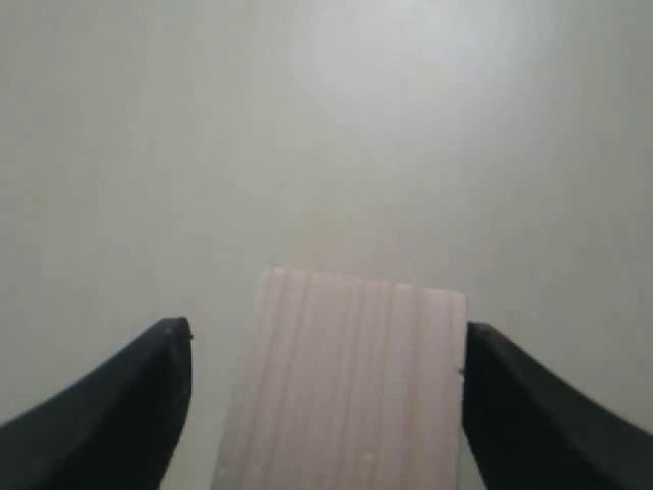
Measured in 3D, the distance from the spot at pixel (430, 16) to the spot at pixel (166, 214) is 9.9 inches.
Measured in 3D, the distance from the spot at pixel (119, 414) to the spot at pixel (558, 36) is 15.5 inches.
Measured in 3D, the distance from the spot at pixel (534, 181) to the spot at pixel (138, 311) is 10.5 inches.
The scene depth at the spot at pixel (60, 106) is 15.8 inches.
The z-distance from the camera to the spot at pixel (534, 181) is 12.8 inches.
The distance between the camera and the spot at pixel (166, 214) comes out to 13.7 inches.
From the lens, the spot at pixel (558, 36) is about 14.7 inches away.
